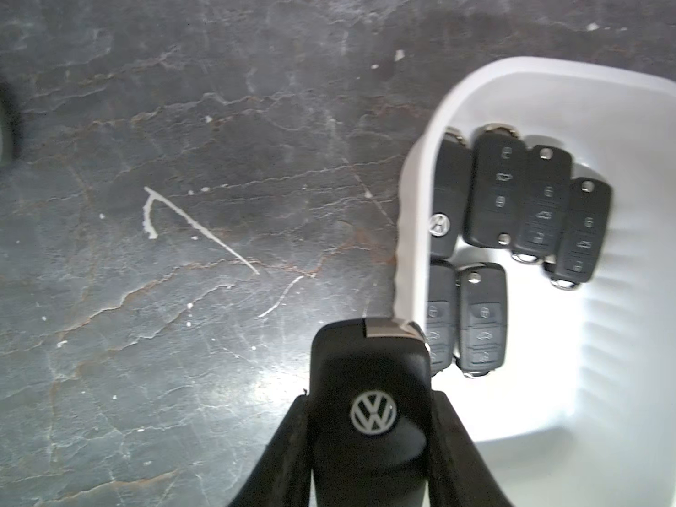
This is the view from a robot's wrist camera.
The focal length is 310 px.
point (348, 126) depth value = 17.4 cm.
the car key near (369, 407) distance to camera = 7.9 cm.
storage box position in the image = (654, 97)
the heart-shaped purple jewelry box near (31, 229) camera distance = No heart-shaped purple jewelry box in view.
